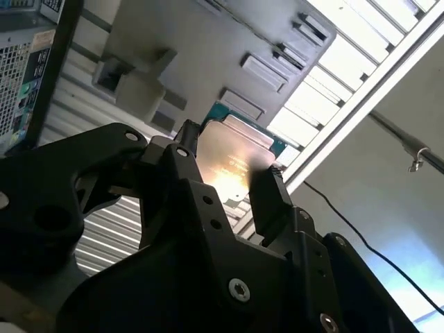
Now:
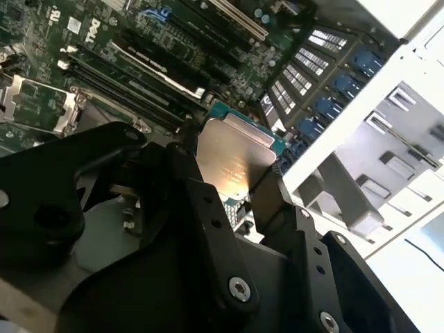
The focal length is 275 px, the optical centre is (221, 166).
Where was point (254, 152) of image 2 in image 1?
moved
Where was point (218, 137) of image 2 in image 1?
moved
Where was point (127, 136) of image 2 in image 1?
on the gripper
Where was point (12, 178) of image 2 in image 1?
on the gripper
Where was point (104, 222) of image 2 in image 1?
out of view
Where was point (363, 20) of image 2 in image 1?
out of view
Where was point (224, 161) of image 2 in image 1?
moved
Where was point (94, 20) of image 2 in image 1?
out of view
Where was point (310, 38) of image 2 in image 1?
out of view
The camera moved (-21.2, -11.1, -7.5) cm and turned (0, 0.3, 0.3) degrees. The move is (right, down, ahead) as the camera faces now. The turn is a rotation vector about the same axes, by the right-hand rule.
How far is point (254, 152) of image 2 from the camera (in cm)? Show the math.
Same point in image 1: it moved, so can't triangulate
Depth by eye ≈ 14.7 cm
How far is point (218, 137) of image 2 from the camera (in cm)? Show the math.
Same point in image 1: it moved, so can't triangulate
Depth by eye ≈ 14.1 cm
